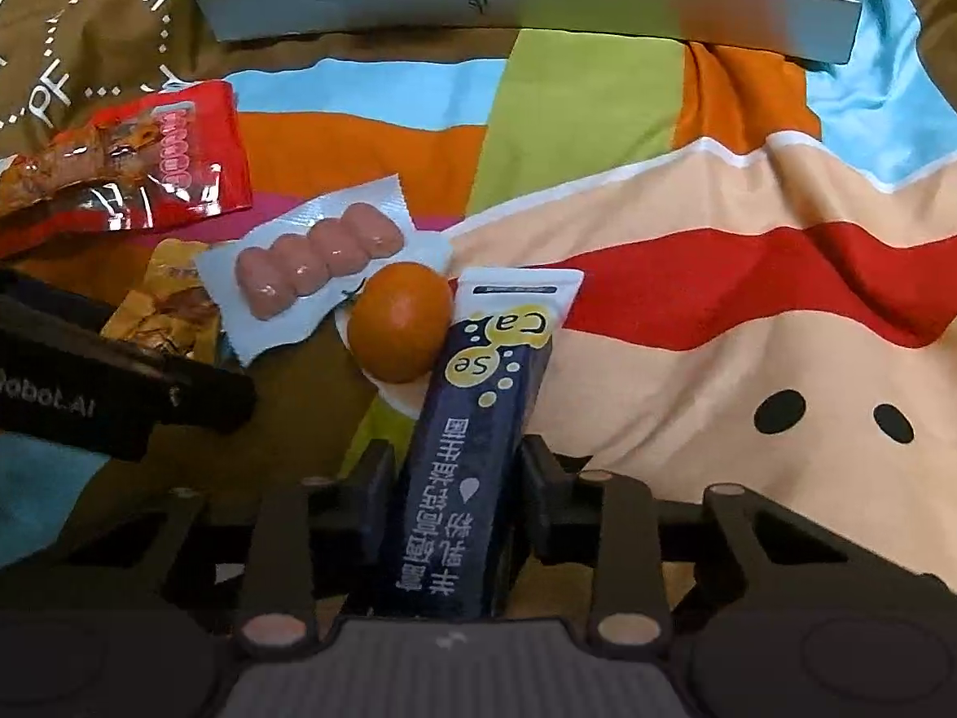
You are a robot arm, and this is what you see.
<question>Let me know whether the orange exceeds 1cm in width.</question>
<answer>yep</answer>
<question>Give me the depth of the sausage pack near (274,284). Use cm.</question>
<answer>21.2</answer>
<question>which of the orange and the grey tray does the camera see from farther away</question>
<answer>grey tray</answer>
